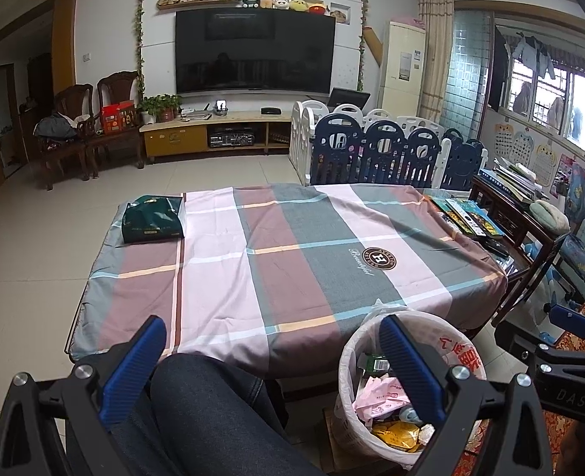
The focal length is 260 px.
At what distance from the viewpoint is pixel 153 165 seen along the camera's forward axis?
7.294ft

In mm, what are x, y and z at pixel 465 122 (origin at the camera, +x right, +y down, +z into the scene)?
(1993, -1306, 2267)

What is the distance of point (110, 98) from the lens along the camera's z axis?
2.012m

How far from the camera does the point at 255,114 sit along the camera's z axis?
240.6 centimetres

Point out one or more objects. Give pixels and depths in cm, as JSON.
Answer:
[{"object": "bin", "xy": [350, 354], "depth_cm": 36.5}, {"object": "dark green tissue pack", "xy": [155, 222], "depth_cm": 54.1}, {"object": "plaid tablecloth", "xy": [282, 243], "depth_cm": 59.6}]

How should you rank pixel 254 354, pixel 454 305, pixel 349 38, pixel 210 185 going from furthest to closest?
pixel 349 38, pixel 210 185, pixel 454 305, pixel 254 354

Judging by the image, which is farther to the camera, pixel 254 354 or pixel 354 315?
pixel 354 315

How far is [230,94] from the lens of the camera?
240.4 centimetres

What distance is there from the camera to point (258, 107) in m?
2.564

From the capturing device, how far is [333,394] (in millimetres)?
722

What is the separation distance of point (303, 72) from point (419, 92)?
1.300 meters

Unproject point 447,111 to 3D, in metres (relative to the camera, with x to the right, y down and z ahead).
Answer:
(1.913, -1.530, 2.490)

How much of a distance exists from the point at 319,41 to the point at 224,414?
3083 millimetres

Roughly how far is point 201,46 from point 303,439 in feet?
9.935

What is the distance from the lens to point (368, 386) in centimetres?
35.4

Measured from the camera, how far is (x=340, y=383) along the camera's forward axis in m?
0.326

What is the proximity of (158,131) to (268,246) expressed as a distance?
2.131 metres

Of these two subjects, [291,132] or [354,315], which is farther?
[291,132]
